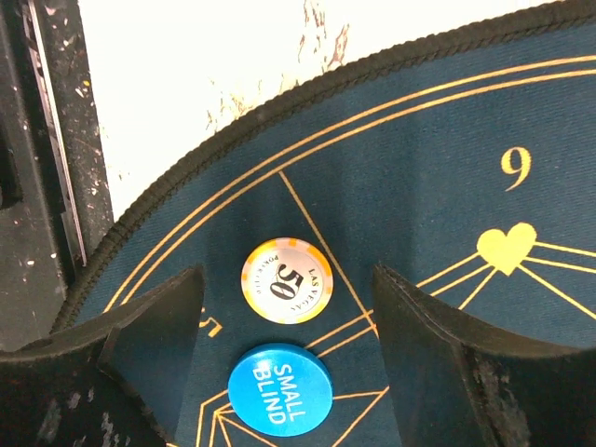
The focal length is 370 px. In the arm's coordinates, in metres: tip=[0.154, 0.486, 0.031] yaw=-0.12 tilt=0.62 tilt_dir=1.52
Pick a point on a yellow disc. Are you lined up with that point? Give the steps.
Yellow disc: pixel (286, 274)
Spot straight below the gripper: (288, 265)
Gap right in the picture ≈ -0.001 m
Gap up in the picture ≈ -0.004 m
Picture right, in the arm's axes = (cos(yaw), sin(yaw)) = (cos(-0.12), sin(-0.12)) = (0.993, -0.120)
Picture up, in the arm's axes = (-sin(yaw), cos(yaw)) = (0.120, 0.993)
Move = gap right × picture right + gap up × picture up = -0.001 × (0.993, -0.120) + (-0.004) × (0.120, 0.993) = (-0.001, -0.004) m
Target = tip + move = (0.154, 0.486) + (-0.001, -0.004) = (0.153, 0.482) m
Distance to move = √((-0.001)² + (-0.004)²) = 0.004 m
Lined up (within 0.02 m)? 0.004 < 0.02, so yes
